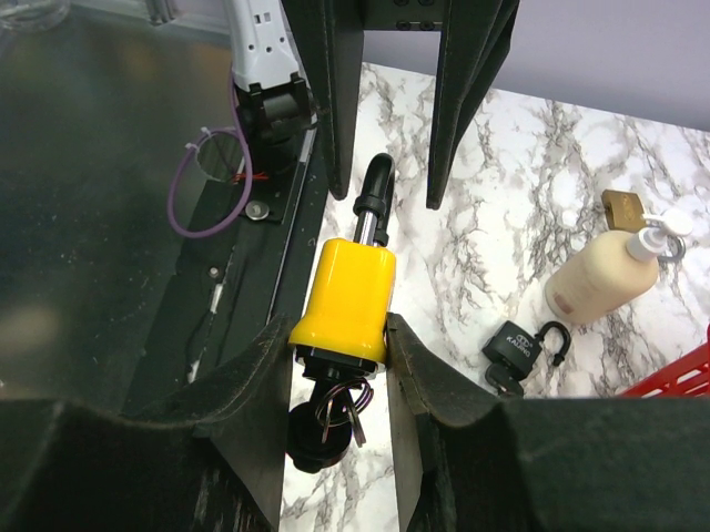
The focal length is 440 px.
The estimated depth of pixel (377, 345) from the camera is 12 centimeters.
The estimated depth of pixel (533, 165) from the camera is 67 centimeters.
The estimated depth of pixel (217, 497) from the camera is 6 centimeters.
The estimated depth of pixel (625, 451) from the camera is 3 centimeters.
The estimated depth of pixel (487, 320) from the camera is 54 centimeters.
